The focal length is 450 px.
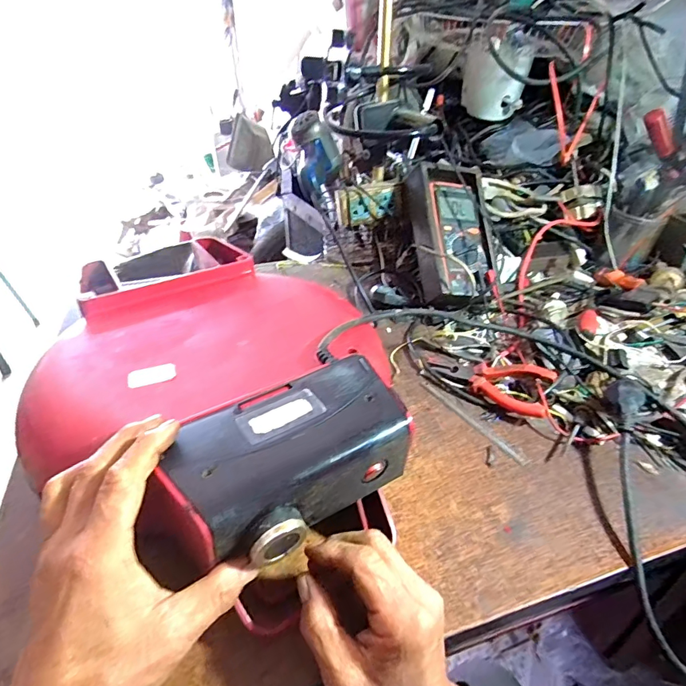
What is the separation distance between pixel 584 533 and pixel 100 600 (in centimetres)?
37.3

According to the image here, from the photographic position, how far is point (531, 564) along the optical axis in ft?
1.202

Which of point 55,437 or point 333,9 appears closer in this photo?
point 55,437

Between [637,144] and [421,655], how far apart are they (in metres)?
0.979

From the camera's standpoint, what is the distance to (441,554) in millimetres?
373

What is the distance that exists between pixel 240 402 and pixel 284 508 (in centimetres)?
8.7

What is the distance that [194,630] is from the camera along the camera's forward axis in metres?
0.241

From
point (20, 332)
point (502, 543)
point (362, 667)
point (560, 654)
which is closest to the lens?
point (362, 667)

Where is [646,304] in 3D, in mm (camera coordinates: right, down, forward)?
(389, -50, 571)

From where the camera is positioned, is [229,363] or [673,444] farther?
[673,444]

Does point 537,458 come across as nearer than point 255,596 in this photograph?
No

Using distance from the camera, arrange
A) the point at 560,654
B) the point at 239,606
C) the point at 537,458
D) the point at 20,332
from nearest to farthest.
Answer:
the point at 239,606
the point at 537,458
the point at 560,654
the point at 20,332

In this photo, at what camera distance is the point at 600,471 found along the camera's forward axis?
17.22 inches

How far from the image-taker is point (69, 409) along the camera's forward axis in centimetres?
35.0

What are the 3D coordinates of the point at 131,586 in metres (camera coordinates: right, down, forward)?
(-0.113, 0.130, 0.238)

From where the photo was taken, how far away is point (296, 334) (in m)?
0.431

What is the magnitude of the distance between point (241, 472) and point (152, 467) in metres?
0.054

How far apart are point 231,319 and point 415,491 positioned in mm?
248

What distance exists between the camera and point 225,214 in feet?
6.609

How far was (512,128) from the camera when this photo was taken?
0.922 metres

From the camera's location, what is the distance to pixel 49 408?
35.8 centimetres

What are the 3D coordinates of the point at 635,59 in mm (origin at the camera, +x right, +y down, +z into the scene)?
(559, -541, 852)

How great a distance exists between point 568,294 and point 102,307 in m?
0.642
